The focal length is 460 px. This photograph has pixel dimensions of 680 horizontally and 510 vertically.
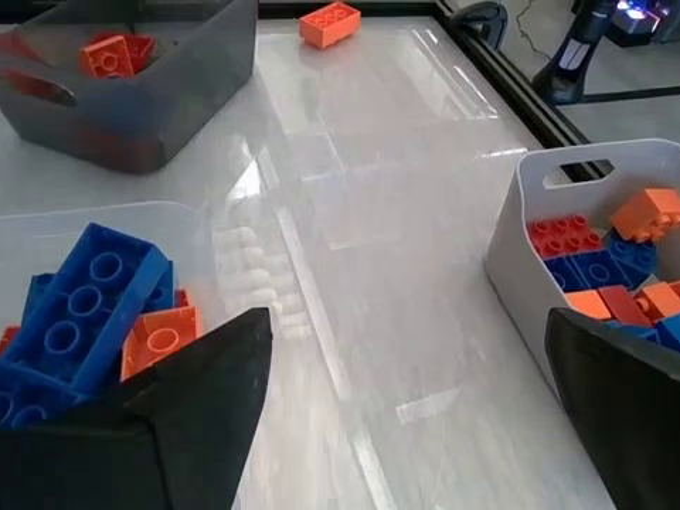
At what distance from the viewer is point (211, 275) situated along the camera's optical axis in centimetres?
29.5

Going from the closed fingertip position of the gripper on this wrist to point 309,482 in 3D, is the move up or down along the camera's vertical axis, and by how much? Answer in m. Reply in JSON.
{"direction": "down", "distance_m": 0.092}

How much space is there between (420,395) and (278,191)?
18.2 centimetres

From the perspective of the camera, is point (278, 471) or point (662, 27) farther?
point (662, 27)

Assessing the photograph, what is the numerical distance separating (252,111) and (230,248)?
15.9 cm

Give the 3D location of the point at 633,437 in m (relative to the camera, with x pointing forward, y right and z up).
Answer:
(0.074, 0.049, -0.031)

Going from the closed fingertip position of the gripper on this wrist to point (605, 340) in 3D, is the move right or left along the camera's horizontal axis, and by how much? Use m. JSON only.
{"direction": "right", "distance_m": 0.033}

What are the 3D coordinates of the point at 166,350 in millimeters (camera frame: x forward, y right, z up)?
(200, -74, -41)

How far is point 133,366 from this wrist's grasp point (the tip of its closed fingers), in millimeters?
135

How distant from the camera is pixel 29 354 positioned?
0.187 m

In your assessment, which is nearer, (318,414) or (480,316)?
(318,414)

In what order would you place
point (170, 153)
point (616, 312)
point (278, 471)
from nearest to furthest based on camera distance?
point (278, 471) < point (616, 312) < point (170, 153)

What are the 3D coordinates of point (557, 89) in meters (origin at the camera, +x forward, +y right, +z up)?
(2.070, 1.006, 0.763)

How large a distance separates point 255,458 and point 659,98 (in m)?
2.753

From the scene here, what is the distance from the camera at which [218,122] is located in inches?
15.66

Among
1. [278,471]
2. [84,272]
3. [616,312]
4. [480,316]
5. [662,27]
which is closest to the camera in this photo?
[84,272]

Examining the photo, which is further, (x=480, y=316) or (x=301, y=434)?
(x=480, y=316)

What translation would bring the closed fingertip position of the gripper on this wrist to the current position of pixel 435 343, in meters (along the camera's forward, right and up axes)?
(0.169, 0.042, -0.035)

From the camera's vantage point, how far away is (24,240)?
30.2 cm

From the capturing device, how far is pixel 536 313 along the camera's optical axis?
26.0 centimetres

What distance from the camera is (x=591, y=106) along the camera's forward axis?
82.92 inches

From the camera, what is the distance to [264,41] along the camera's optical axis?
1.622 feet

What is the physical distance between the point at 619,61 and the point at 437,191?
2748mm

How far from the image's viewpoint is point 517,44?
241.4 cm

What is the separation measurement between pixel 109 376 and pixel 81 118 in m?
0.194

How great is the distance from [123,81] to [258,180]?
112mm

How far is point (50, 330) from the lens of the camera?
18.7cm
